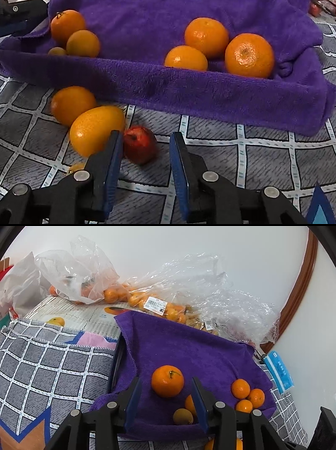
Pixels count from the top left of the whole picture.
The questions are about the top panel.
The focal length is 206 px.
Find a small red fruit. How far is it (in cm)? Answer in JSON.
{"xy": [141, 144], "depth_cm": 12.1}
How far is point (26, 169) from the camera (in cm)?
12.8
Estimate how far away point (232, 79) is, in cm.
12.1
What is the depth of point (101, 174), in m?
0.081
